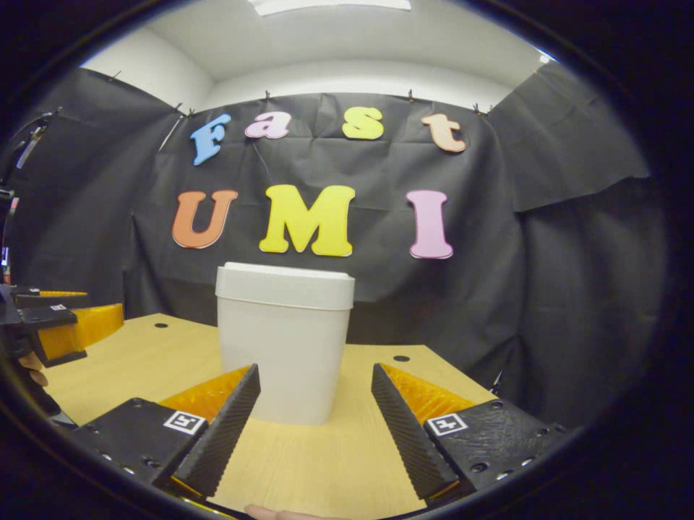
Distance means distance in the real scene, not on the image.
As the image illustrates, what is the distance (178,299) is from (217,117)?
3.703ft

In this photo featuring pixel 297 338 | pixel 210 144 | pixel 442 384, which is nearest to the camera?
pixel 297 338

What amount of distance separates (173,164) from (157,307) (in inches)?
32.79

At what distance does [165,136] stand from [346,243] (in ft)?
4.19

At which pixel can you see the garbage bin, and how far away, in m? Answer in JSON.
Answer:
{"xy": [283, 339], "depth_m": 0.276}

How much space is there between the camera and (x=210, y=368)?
0.43 meters

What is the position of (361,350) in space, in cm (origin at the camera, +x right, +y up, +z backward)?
(5.6, -34.3, -72.1)

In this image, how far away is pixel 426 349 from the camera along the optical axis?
742 mm

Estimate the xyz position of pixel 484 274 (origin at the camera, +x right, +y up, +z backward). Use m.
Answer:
(0.542, -0.056, -0.787)

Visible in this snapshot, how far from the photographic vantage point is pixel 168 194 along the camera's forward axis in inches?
32.45

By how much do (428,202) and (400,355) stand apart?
629 millimetres

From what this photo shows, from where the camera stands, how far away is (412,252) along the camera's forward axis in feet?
2.65

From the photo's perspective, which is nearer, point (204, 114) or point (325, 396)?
point (325, 396)

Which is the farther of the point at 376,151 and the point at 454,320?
the point at 376,151

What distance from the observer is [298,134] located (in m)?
0.90

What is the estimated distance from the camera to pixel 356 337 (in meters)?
0.81

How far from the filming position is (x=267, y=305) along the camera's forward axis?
276mm

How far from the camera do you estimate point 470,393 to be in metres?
0.40
